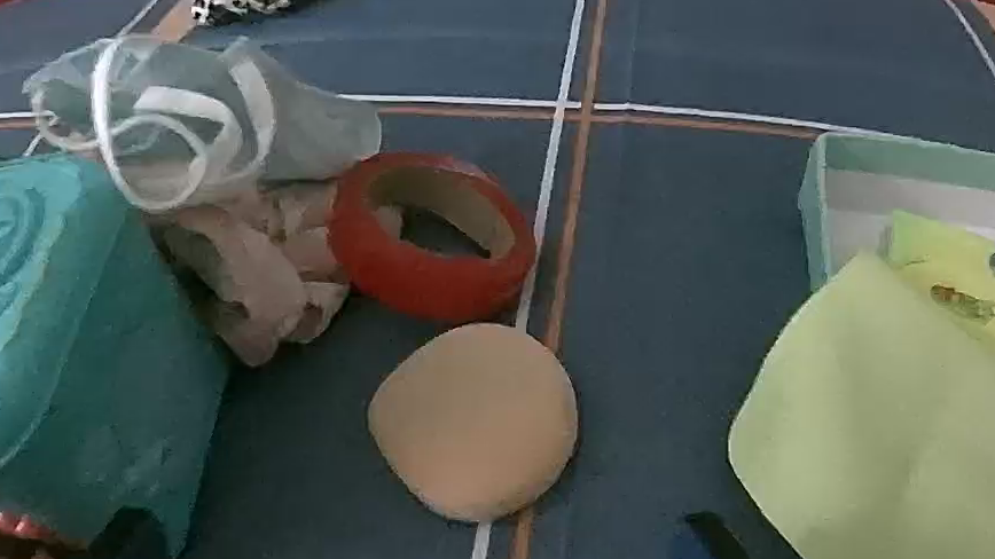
To pick up the red tape roll, how wide is it across? No need to be exact.
56 millimetres
What distance is the red tape roll from the camera at? No need to be exact.
182 millimetres
